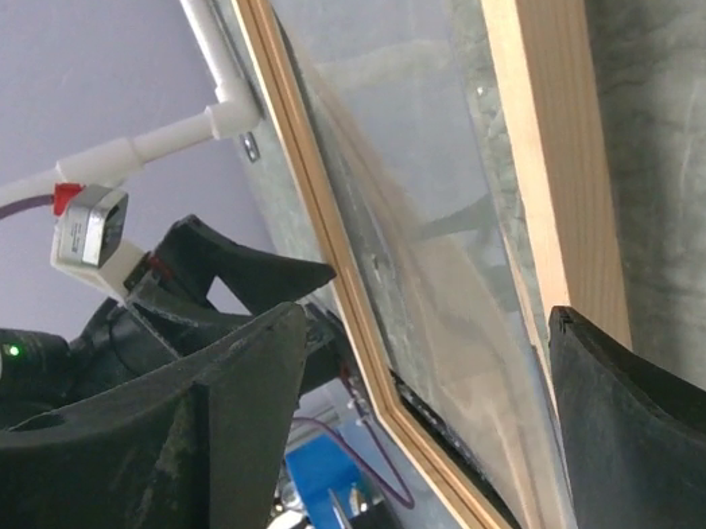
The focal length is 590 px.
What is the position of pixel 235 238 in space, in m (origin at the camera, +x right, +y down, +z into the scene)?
(-0.180, -0.041, 0.957)

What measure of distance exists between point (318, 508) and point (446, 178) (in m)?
0.974

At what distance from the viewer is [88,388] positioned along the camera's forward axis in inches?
17.02

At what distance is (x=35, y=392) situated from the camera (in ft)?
1.297

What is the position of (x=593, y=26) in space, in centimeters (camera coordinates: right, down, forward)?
(6.5, -6.5, 14.9)

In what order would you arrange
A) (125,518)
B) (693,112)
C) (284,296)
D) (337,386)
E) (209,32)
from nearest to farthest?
(125,518) < (693,112) < (284,296) < (209,32) < (337,386)

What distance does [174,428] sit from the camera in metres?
0.085

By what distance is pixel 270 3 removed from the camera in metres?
0.421

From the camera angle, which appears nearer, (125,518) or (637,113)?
(125,518)

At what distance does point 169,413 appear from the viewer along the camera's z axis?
0.085 m

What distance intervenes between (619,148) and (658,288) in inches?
1.78

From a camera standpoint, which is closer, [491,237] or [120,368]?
[491,237]

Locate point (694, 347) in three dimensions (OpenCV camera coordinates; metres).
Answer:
(0.102, 0.025, 0.162)

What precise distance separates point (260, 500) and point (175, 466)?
0.041 m

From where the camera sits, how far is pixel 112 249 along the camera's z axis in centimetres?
40.2

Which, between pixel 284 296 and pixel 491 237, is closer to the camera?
pixel 491 237

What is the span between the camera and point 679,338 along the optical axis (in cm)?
16.7

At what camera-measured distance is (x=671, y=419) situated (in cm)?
7.2

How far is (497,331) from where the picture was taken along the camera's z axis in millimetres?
289

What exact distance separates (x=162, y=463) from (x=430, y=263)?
0.267 metres

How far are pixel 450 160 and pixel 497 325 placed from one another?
8.6 cm

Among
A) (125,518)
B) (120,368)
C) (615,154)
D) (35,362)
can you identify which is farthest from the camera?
(120,368)

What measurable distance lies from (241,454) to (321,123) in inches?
13.58
